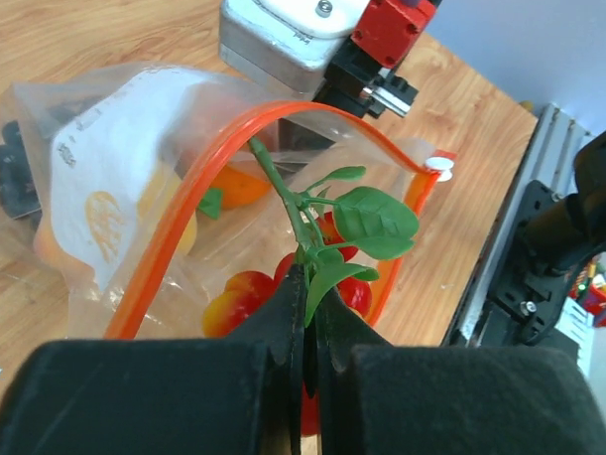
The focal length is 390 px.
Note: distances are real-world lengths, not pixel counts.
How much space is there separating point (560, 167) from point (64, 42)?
0.59 meters

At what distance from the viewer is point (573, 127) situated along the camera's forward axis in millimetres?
585

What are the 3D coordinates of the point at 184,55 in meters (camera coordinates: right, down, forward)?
(-0.116, -0.169, 0.382)

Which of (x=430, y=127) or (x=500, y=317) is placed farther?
(x=430, y=127)

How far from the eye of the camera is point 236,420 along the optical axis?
0.03 m

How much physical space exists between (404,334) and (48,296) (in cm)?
25.4

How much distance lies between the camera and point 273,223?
321 mm

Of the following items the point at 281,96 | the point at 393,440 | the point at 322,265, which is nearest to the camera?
the point at 393,440

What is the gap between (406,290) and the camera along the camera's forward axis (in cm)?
33.3

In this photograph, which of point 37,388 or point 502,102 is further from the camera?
point 502,102

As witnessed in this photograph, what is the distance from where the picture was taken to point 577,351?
0.36 metres

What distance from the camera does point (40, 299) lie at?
0.785 ft

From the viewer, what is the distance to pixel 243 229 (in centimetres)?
30.9

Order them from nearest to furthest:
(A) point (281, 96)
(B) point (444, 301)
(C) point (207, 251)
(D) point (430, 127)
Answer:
(A) point (281, 96)
(C) point (207, 251)
(B) point (444, 301)
(D) point (430, 127)

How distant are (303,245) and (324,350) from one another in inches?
2.60

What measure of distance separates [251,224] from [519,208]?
1.031ft

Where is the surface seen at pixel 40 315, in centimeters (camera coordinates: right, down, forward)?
(-15.9, 5.3, 23.5)

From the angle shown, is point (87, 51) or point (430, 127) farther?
point (430, 127)

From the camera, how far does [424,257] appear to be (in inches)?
14.09

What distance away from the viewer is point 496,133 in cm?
50.1

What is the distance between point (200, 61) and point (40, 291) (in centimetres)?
25.8

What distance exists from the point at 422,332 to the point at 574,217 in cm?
18.6

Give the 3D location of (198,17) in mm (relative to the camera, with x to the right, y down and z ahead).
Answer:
(-112, -225, 417)
